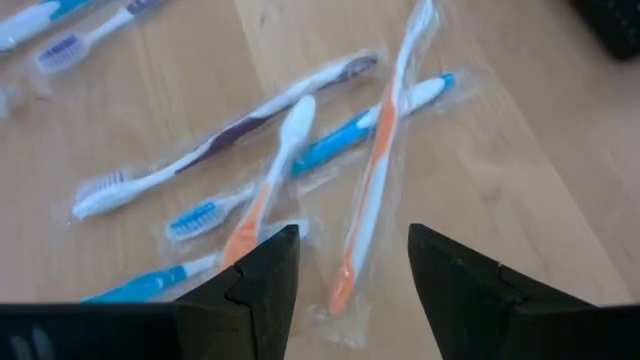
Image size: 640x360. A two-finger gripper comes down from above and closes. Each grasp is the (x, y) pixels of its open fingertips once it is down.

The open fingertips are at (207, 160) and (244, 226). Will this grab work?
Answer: No

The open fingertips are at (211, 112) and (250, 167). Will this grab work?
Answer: Yes

